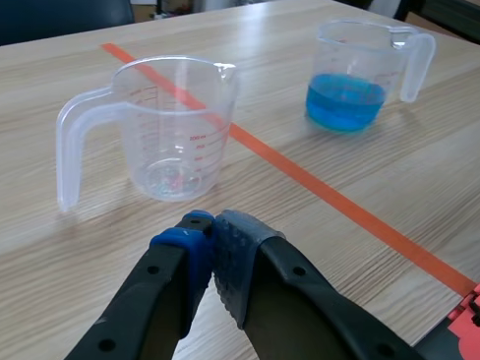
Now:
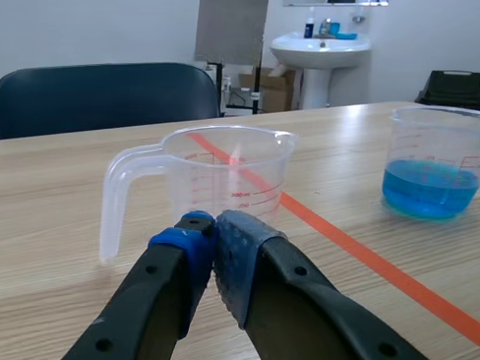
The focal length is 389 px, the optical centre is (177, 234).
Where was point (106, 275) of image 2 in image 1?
[72, 224]
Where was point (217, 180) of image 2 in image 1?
[174, 125]
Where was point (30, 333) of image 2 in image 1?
[17, 295]
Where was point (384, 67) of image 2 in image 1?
out of view
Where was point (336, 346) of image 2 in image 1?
on the gripper
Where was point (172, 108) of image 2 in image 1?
[80, 12]
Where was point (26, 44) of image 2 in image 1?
out of view
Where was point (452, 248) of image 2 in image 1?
[365, 159]
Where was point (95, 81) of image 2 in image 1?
out of view
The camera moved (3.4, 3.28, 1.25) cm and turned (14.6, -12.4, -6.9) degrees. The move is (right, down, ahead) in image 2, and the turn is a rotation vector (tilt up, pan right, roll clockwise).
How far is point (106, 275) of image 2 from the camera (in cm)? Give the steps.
In image 1: (72, 224)
Lens distortion: small
Corrected for the turn = (72, 224) rotated by (-14.6, 12.4, 6.9) degrees = (153, 316)
Disparity in x = 153 - 106 = 47 px
Pixels from centre = 153 - 177 = -24 px
Depth = (focal length · move right - pixels from centre · move ahead) / disparity = (389 · 3.4 - (-24) · 1.25) / 47 = (1322.6 - (-30)) / 47 = 1352.6 / 47 = 28.8 cm
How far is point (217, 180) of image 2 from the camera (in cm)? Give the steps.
In image 1: (174, 125)
Lens distortion: small
Corrected for the turn = (174, 125) rotated by (-14.6, 12.4, 6.9) degrees = (265, 231)
Disparity in y = 231 - 180 = 51 px
Pixels from centre = 231 - 234 = -3 px
Depth = (focal length · move down - pixels from centre · move ahead) / disparity = (389 · 3.28 - (-3) · 1.25) / 51 = (1275.92 - (-3.75)) / 51 = 1279.67 / 51 = 25.1 cm
